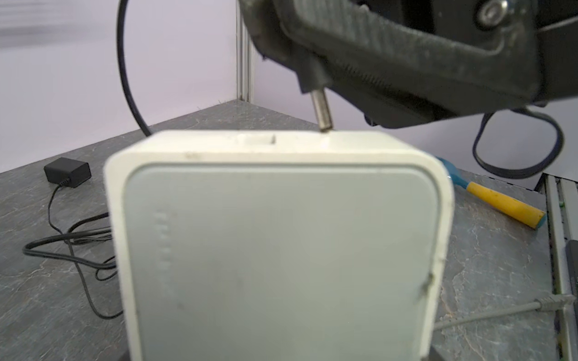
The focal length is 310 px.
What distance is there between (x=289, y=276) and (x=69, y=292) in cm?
33.3

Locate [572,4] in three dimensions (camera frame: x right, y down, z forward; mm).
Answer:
(78, -46, 89)

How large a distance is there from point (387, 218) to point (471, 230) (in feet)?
1.471

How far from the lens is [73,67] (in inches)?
20.85

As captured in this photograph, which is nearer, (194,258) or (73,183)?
(194,258)

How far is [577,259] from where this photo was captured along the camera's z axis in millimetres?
400

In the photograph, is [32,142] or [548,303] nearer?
[548,303]

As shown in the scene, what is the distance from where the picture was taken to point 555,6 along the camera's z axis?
0.298ft

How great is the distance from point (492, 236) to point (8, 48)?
29.74 inches

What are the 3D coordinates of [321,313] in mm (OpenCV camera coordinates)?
(7, 26, 66)

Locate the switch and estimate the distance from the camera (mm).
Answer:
(279, 282), 64 mm

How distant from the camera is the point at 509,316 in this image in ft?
1.078

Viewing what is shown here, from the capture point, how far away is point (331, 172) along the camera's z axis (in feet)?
0.193

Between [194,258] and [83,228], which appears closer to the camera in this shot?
[194,258]

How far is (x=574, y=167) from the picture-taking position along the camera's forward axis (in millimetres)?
594

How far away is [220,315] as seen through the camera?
65 mm

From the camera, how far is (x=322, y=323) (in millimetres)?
67

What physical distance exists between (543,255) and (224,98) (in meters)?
0.749
